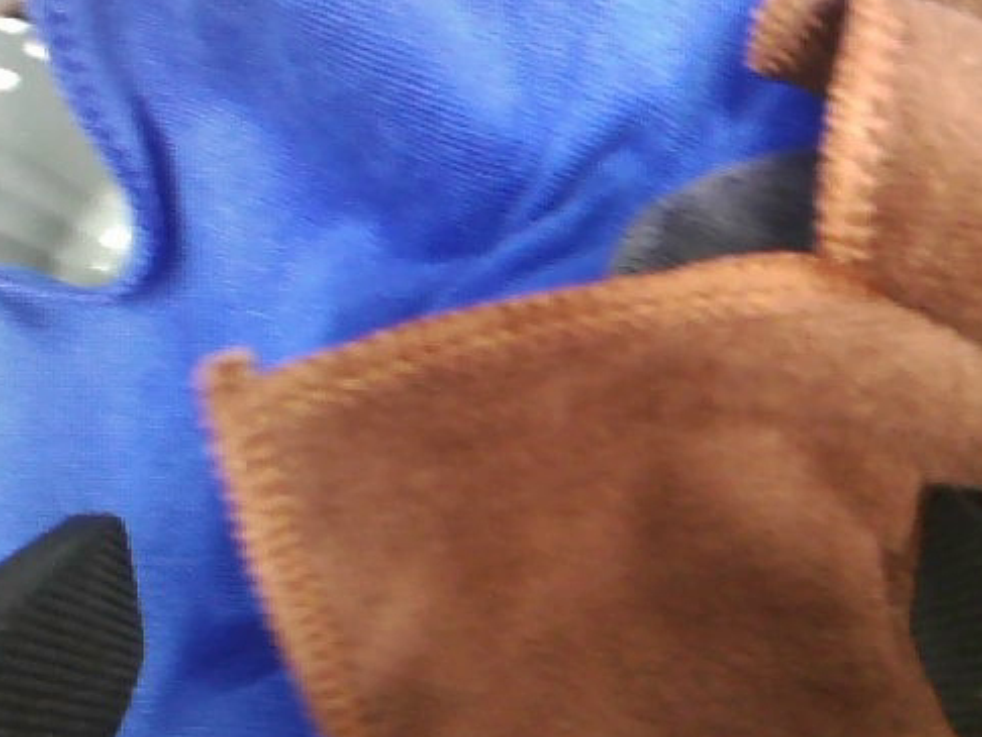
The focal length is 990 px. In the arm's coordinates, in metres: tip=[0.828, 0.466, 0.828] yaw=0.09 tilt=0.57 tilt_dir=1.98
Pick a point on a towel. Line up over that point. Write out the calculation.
Towel: at (683, 540)
Going straight down, the gripper lands at: (516, 573)
Error right in the image ≈ 0.020 m
Error up in the image ≈ 0.004 m
Image right, in the arm's axes = (cos(yaw), sin(yaw)) = (cos(0.09), sin(0.09)) = (0.996, 0.090)
Image up, in the arm's axes = (-sin(yaw), cos(yaw)) = (-0.090, 0.996)
Move = error right * image right + error up * image up = 0.020 * (0.996, 0.090) + 0.004 * (-0.090, 0.996) = (0.020, 0.006) m
Target = tip + move = (0.828, 0.466) + (0.020, 0.006) = (0.848, 0.472) m
Length of the move = sqrt(0.020^2 + 0.006^2) = 0.021 m
Already lined up (within 0.02 m)? 0.021 >= 0.02, so no
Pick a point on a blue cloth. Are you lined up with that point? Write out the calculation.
Blue cloth: at (443, 95)
Going straight down, the gripper lands at: (516, 573)
Error right in the image ≈ -0.019 m
Error up in the image ≈ 0.076 m
Image right, in the arm's axes = (cos(yaw), sin(yaw)) = (cos(0.09), sin(0.09)) = (0.996, 0.090)
Image up, in the arm's axes = (-sin(yaw), cos(yaw)) = (-0.090, 0.996)
Move = error right * image right + error up * image up = -0.019 * (0.996, 0.090) + 0.076 * (-0.090, 0.996) = (-0.026, 0.074) m
Target = tip + move = (0.828, 0.466) + (-0.026, 0.074) = (0.802, 0.540) m
Length of the move = sqrt((-0.026)^2 + 0.074^2) = 0.078 m
Lined up (within 0.02 m)? 0.078 >= 0.02, so no
